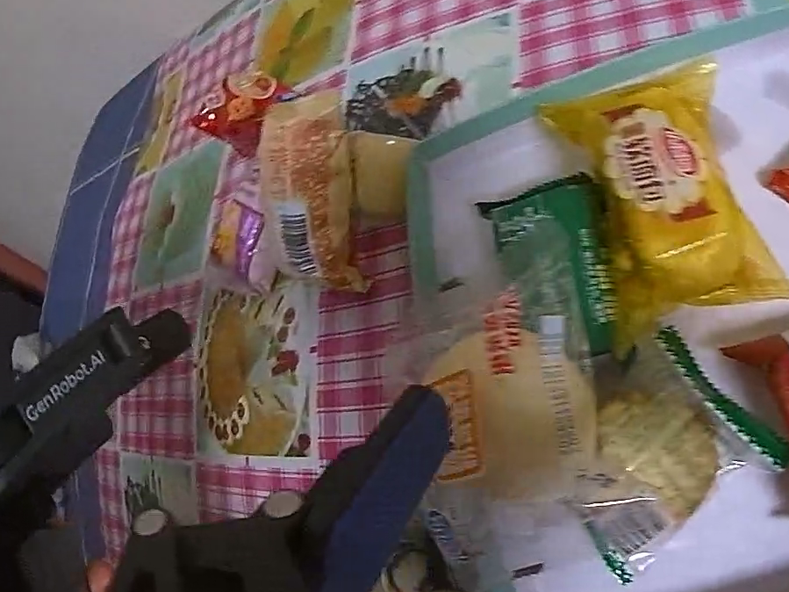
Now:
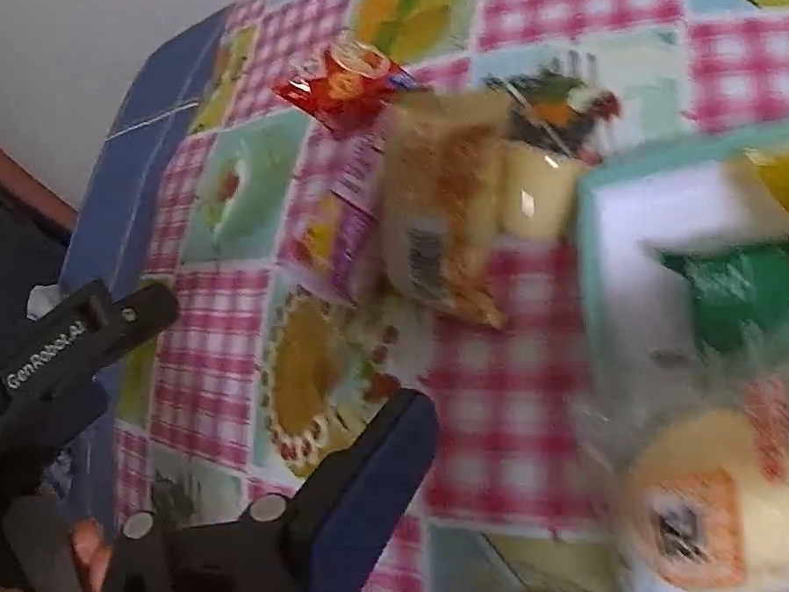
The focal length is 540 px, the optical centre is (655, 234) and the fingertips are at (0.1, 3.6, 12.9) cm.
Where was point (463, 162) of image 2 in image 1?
[313, 152]
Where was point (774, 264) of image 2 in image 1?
[564, 199]
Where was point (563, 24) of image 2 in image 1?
[419, 25]
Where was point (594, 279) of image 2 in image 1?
[419, 235]
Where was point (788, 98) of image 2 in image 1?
[606, 55]
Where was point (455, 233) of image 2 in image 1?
[316, 215]
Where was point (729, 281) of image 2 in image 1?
[525, 220]
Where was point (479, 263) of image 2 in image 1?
[342, 239]
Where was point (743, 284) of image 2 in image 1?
[536, 220]
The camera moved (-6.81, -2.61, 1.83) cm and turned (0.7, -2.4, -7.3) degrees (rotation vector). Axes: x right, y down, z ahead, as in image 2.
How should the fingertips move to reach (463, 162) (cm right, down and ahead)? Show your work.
Same point in image 1: (313, 152)
Lens distortion: too large to triangulate
Depth by eye ≈ 19.1 cm
Right of the camera ≈ -7.1 cm
Down from the camera ≈ -2.7 cm
Offset = (right, down, depth) - fingertips = (-7.1, -2.7, 19.1) - (0.1, 3.6, 12.9) = (-7.2, -6.3, 6.2) cm
Between the fingers? no
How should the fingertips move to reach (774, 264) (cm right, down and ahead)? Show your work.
Same point in image 1: (564, 199)
Lens distortion: small
Without the rotation = (564, 199) rotated by (-0.7, 2.4, 7.3) degrees = (592, 196)
Disparity in x = 592 - 774 = -182 px
Pixels from centre = 592 - 655 = -63 px
Depth = (focal length * move right - pixels from centre * move ahead) / disparity = (540 * (-6.81) - (-63) * 1.83) / (-182) = (-3677.4 - (-115.29)) / (-182) = -3562.11 / (-182) = 19.6 cm
Right of the camera = (x - centre x) * depth / focal length = (774 - 655) * 19.6 / 540 = 4.3 cm
Down from the camera = (y - centre y) * depth / focal length = (264 - 234) * 19.6 / 540 = 1.1 cm
Offset = (right, down, depth) - fingertips = (4.3, 1.1, 19.6) - (0.1, 3.6, 12.9) = (4.2, -2.5, 6.7) cm
Between the fingers? no
